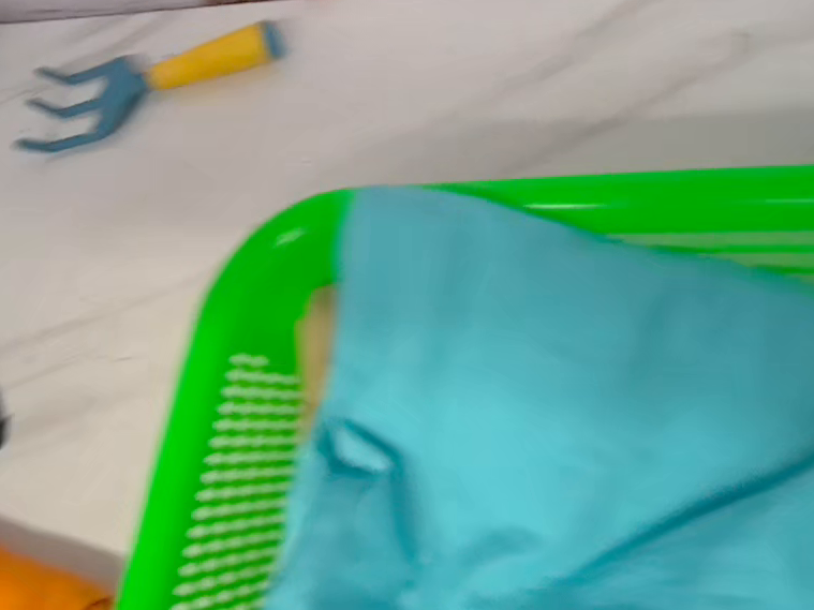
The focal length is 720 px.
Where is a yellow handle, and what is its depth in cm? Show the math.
Position in the image: (249, 48)
Edges: (148, 83), (280, 37)
Span in the image = √((280 - 148)² + (83 - 37)²) = 140 px
Actual span ≈ 10.5 cm
Distance from the camera = focal length · actual span / span in the image = 720 · 10.5 / 140 = 54.0 cm
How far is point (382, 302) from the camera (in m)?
0.288
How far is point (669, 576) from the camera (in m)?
0.241
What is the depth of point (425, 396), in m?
0.277
